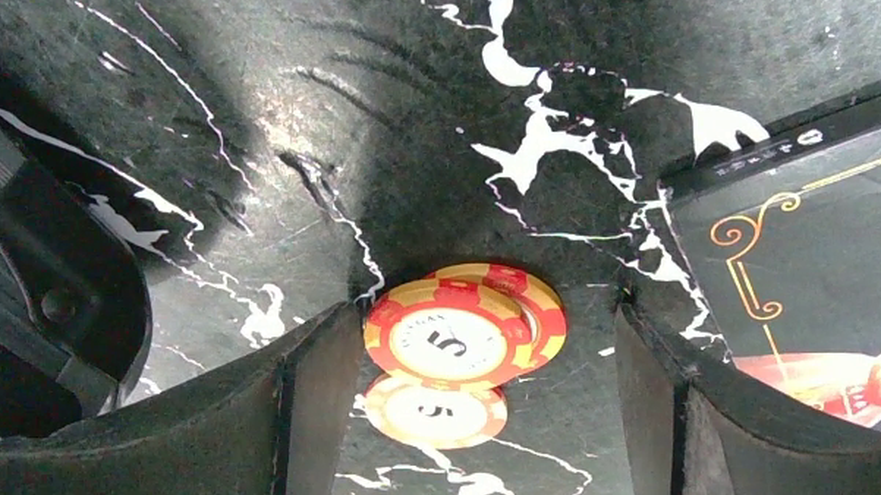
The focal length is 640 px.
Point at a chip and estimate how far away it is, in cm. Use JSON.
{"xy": [422, 416], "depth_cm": 17.7}
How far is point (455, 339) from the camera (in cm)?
14.4
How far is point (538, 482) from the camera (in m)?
0.213
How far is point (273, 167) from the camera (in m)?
0.123
